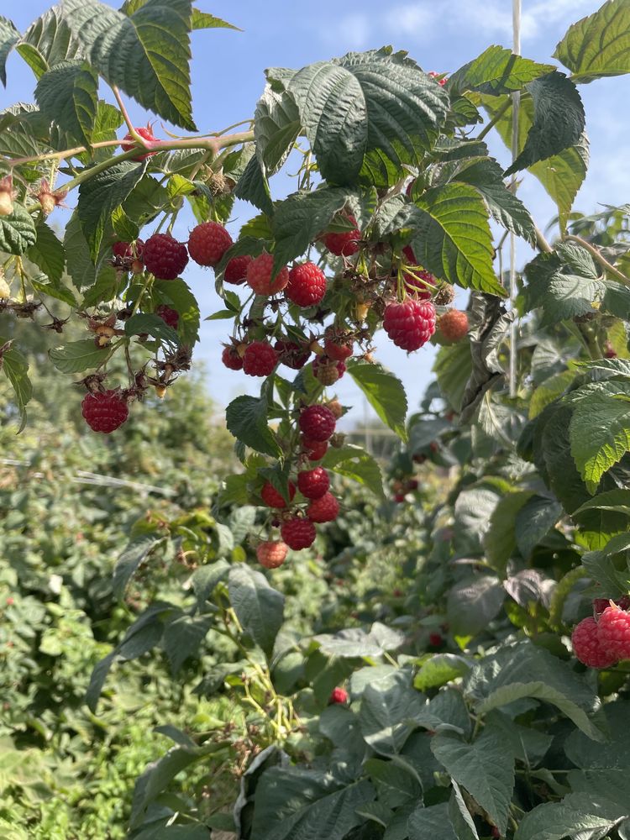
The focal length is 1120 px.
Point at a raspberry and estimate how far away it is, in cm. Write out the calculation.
Position in the image: (409, 323)
Edges: (383, 326), (434, 321)
Size in the image = √((434 − 383)² + (326 − 321)²) = 51 px
True size ≈ 2.1 cm
Distance from the camera = focal length × true size / size in the image = 1120 × 2.1 / 51 = 46.1 cm
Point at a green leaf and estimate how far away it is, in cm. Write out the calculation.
Position in the image: (551, 120)
Edges: (526, 168), (567, 79)
Size in the image = √((567 − 526)² + (168 − 79)²) = 98 px
True size ≈ 3.9 cm
Distance from the camera = focal length × true size / size in the image = 1120 × 3.9 / 98 = 44.6 cm
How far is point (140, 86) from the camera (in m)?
0.390
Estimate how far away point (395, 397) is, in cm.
55.2
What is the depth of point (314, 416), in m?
0.519
